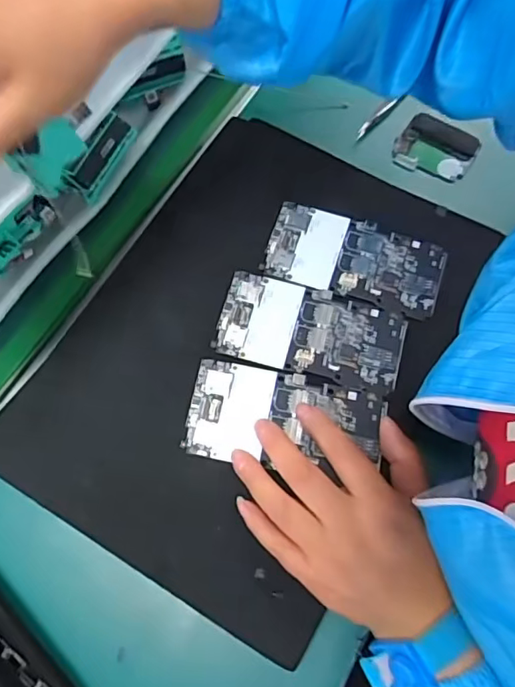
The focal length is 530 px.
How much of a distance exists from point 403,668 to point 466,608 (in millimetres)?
62

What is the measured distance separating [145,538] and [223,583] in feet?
0.18

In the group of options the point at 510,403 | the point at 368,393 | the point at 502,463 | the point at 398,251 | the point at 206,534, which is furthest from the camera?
the point at 398,251

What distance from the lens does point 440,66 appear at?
1.033ft

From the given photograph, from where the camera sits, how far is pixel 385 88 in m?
0.34

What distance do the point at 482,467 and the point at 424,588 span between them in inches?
3.03

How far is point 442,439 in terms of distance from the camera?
355 millimetres

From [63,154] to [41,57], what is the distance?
0.222ft

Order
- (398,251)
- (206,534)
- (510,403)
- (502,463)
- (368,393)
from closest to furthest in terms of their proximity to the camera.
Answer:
(510,403) → (502,463) → (206,534) → (368,393) → (398,251)

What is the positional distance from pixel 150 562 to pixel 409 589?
15.5 cm

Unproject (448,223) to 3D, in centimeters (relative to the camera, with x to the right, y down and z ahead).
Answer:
(15.0, -9.4, 42.4)

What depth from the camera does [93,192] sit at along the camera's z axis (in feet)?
1.36

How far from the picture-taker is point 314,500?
312 millimetres

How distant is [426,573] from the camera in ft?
0.99

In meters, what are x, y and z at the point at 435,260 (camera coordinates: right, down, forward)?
(0.134, -0.062, 0.407)

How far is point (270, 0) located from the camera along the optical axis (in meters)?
0.27

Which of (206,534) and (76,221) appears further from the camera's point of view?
(76,221)

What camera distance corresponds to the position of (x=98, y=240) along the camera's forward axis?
436mm

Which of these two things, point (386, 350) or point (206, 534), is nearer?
point (206, 534)

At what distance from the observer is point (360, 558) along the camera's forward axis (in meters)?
0.30

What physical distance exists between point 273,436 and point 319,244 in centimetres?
15.8

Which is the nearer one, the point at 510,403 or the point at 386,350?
the point at 510,403

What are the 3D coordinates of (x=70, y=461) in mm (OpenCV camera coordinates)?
(-125, 79, 347)
